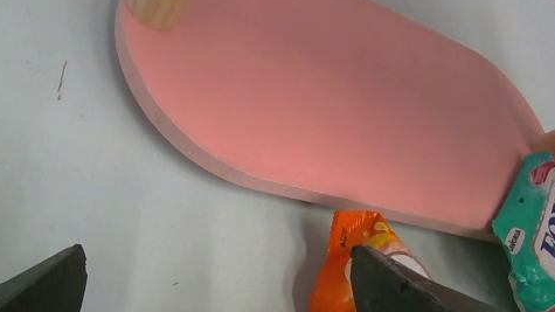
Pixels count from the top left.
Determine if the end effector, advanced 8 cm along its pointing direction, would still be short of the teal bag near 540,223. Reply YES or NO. YES
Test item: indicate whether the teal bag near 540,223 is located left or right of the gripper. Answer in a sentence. For alignment with the teal bag near 540,223, the direction of travel is right.
